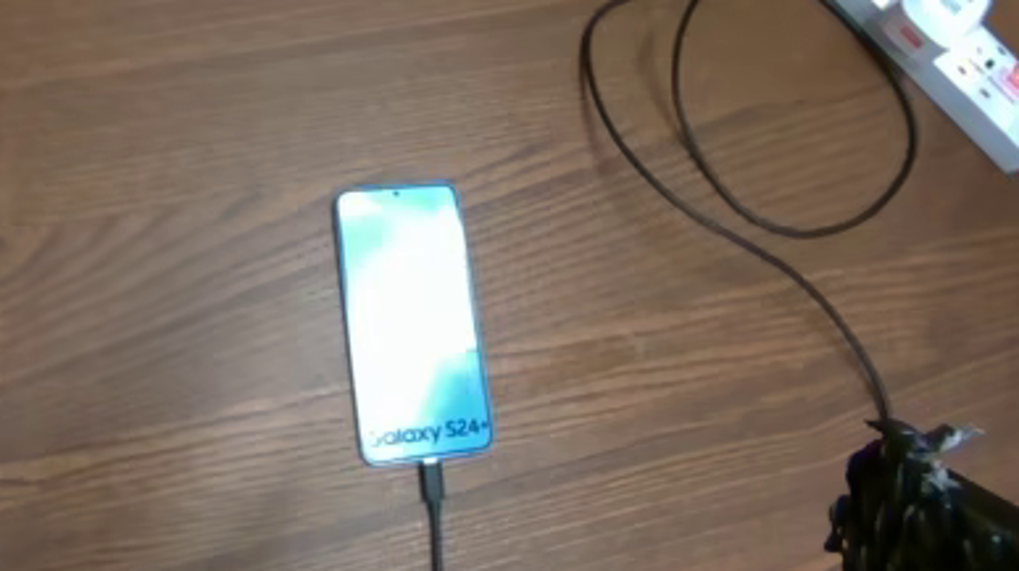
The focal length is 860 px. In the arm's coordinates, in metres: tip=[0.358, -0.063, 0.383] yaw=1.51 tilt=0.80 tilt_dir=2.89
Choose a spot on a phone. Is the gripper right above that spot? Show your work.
Phone: pixel (409, 277)
Where the gripper would land: (240, 486)
Gap right in the image ≈ 0.089 m
Gap up in the image ≈ 0.118 m
Image right, in the arm's axes = (cos(yaw), sin(yaw)) = (cos(1.51), sin(1.51)) = (0.061, 0.998)
Image up, in the arm's axes = (-sin(yaw), cos(yaw)) = (-0.998, 0.061)
Move = gap right · image right + gap up · image up = 0.089 · (0.061, 0.998) + 0.118 · (-0.998, 0.061) = (-0.112, 0.096) m
Goal = tip + move = (0.358, -0.063) + (-0.112, 0.096) = (0.246, 0.033) m
Length of the move = √((-0.112)² + 0.096²) = 0.148 m
Lined up (within 0.02 m)? 0.148 ≥ 0.02, so no
